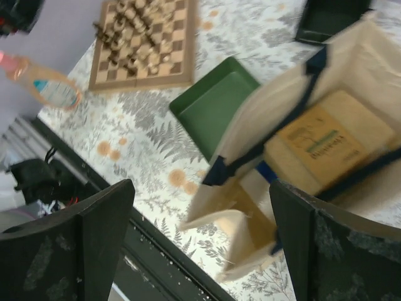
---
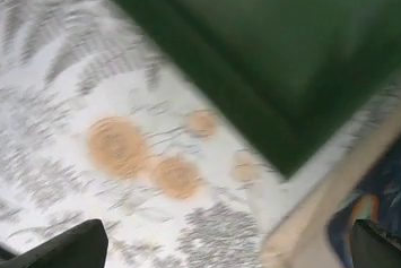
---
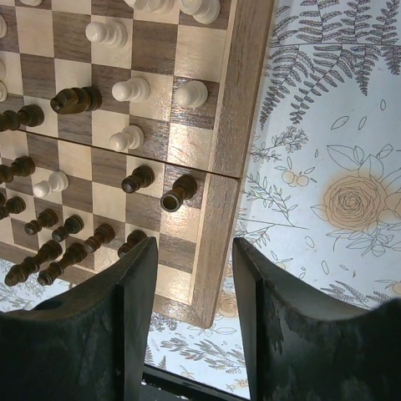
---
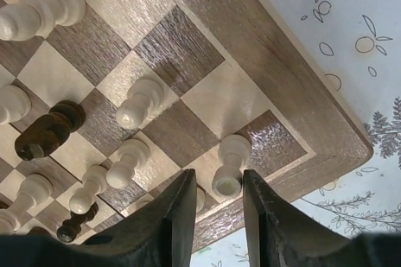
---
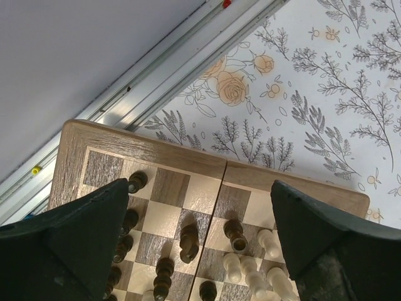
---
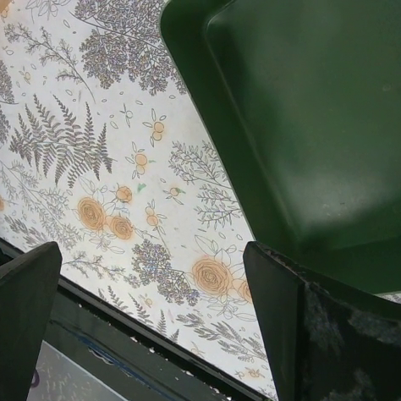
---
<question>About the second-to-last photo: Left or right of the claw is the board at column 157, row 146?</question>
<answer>Left</answer>
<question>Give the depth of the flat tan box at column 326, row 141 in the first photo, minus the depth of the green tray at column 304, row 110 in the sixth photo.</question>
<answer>13 centimeters</answer>
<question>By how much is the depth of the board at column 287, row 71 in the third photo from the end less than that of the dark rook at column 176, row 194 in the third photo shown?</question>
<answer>6 centimeters</answer>
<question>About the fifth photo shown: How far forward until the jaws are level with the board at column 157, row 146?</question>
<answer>About 6 centimeters</answer>
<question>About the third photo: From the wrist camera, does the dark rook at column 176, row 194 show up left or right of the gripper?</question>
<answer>Left</answer>
